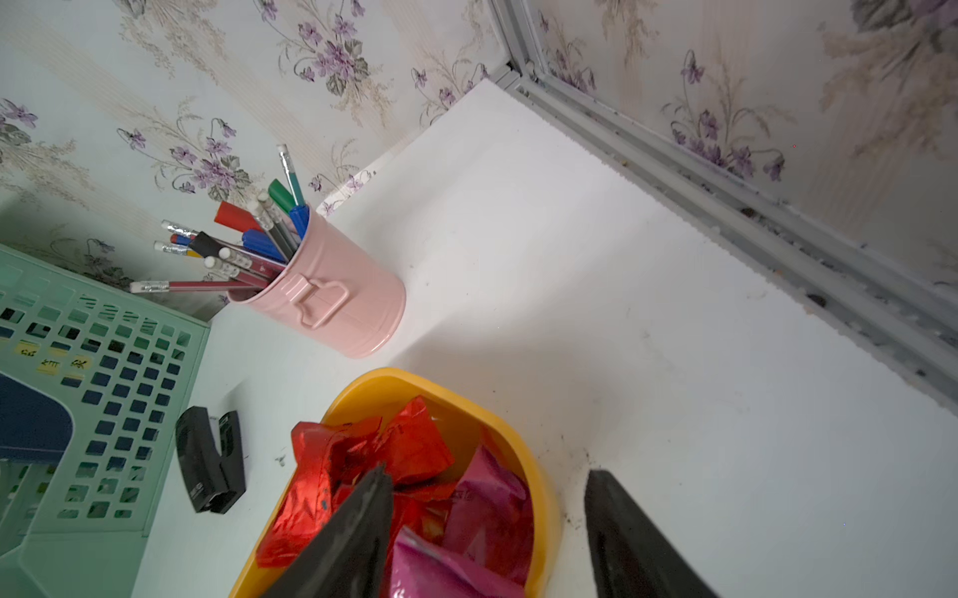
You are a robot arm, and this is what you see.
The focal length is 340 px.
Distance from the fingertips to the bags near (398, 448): 0.13 meters.
